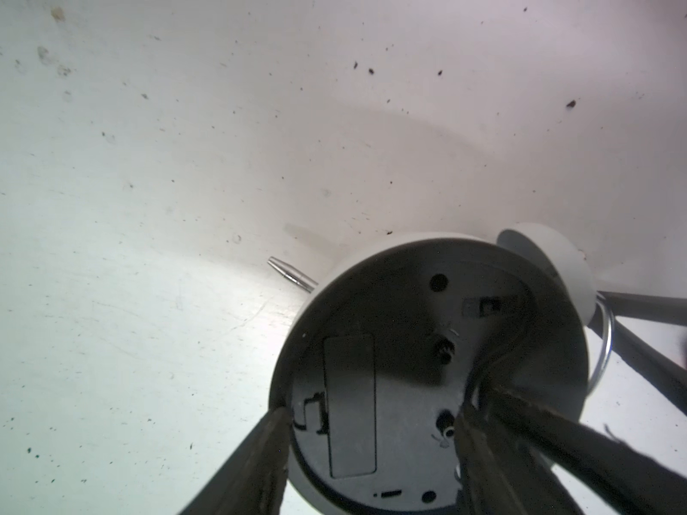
Operator: Depth estimate for the battery cover at x=350, y=401, please. No need to be exact.
Robot: 4 inches.
